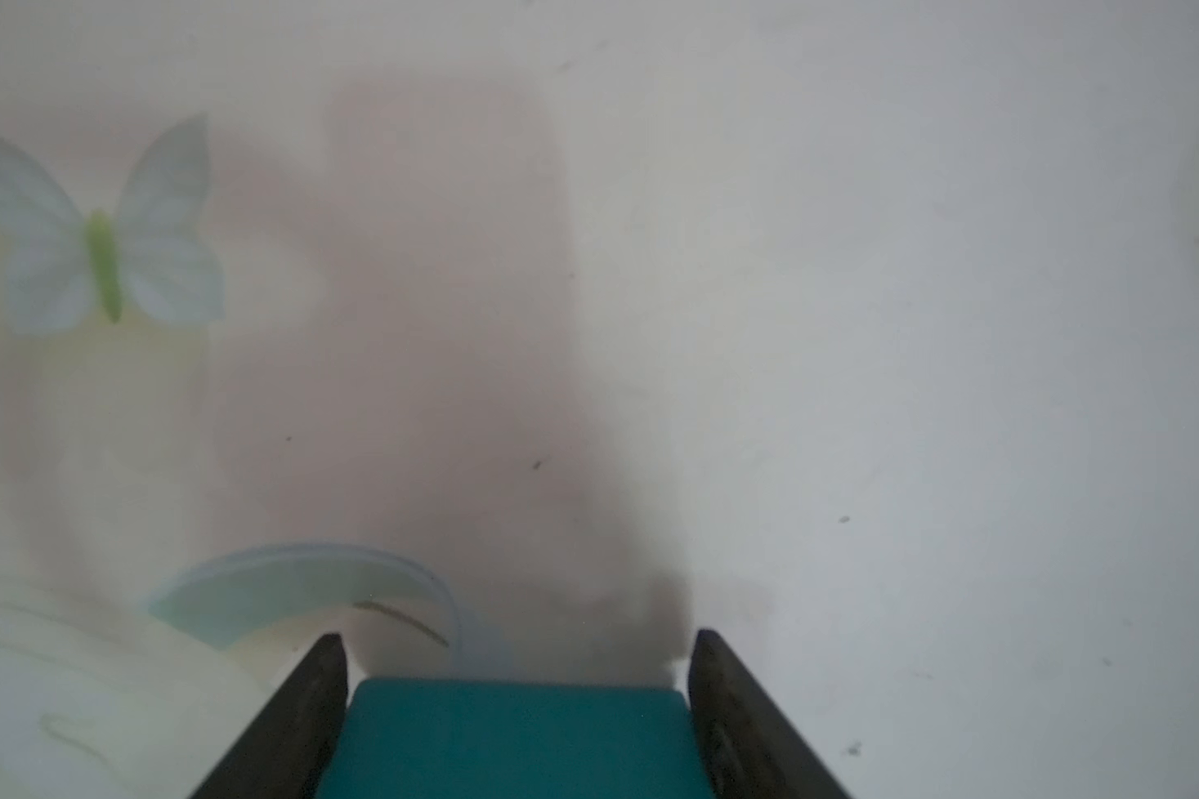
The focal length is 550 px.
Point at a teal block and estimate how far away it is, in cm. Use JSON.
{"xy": [488, 772], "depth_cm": 7.7}
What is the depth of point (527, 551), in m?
0.100
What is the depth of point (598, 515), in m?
0.098
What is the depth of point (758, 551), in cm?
9.9
